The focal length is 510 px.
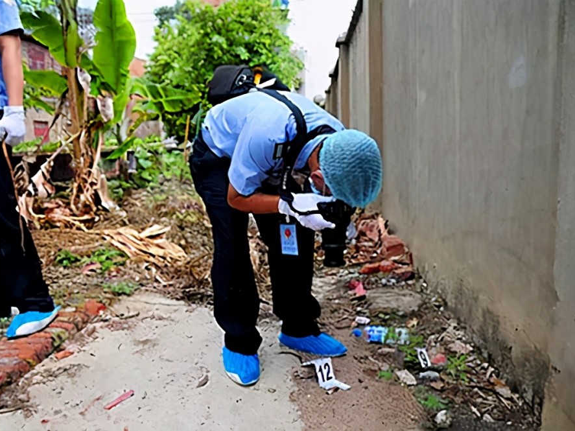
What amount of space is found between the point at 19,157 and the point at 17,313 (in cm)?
349

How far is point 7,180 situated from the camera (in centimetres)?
264

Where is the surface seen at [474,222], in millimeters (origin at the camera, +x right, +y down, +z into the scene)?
(897, 34, 2424)

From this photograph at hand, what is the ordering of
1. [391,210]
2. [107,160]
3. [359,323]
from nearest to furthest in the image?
[359,323] → [391,210] → [107,160]

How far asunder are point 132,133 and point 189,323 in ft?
13.1

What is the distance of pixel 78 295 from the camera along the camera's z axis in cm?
327

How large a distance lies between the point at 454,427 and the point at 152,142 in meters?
6.91

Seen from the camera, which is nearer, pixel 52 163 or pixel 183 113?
pixel 52 163

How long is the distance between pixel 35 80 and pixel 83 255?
206 centimetres

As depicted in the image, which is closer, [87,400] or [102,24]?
[87,400]

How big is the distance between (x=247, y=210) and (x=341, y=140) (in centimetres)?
55

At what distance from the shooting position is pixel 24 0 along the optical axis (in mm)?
5302

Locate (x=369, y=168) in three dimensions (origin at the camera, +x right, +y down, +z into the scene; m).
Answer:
(0.30, -0.17, 1.83)

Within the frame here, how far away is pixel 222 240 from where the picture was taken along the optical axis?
2.30 m

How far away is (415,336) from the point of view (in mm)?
2641

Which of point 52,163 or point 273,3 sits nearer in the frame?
point 52,163

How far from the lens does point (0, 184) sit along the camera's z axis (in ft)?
8.56

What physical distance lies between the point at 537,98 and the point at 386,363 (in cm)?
135

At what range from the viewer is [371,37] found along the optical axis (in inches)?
197

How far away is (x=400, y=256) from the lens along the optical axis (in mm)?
3836

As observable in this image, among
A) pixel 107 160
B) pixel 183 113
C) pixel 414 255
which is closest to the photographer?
pixel 414 255

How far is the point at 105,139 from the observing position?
23.8 feet

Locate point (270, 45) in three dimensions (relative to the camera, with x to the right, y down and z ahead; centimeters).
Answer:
(-32, -319, 949)
